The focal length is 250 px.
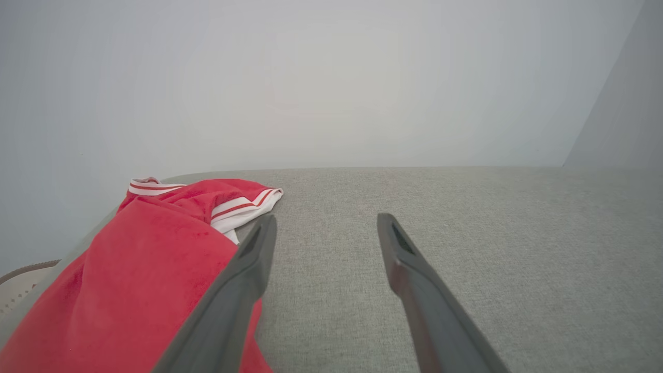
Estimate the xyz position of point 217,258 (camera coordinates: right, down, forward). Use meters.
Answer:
(-0.095, 0.051, 0.211)

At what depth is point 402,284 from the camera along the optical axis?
81 millimetres

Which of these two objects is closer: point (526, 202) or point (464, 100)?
point (526, 202)

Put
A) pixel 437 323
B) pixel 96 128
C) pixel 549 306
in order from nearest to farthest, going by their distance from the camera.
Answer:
pixel 437 323, pixel 549 306, pixel 96 128

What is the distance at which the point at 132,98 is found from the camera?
0.521 meters

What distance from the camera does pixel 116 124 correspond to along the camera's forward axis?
54.6cm

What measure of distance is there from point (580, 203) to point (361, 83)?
0.438m

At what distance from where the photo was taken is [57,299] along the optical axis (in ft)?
0.617

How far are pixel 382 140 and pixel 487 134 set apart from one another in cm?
26.5

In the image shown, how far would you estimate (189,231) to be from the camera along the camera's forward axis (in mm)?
223

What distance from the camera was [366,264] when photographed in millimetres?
250

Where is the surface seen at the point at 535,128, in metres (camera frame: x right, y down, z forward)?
(0.513, -0.173, 0.618)

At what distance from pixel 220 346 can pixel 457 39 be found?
0.647 metres

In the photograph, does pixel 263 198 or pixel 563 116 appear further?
pixel 563 116

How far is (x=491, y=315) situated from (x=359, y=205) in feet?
0.597

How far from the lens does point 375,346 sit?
189mm

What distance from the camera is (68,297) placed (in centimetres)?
19.2

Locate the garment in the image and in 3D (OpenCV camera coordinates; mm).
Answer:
(135, 275), at (-155, 62, 196)
